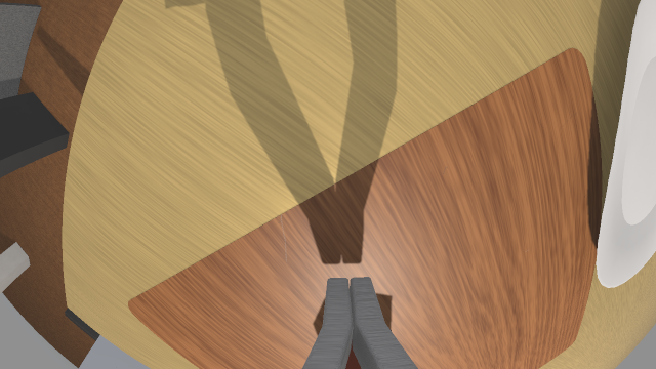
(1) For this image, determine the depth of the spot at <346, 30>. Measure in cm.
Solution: 8.9 centimeters
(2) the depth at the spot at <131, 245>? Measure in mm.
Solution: 125 millimeters
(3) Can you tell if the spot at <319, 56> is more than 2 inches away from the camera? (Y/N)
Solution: Y
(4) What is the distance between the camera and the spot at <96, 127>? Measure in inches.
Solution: 3.9 inches
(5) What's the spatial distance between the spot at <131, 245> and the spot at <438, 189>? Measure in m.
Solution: 0.170 meters
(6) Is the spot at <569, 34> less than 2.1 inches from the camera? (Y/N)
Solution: N
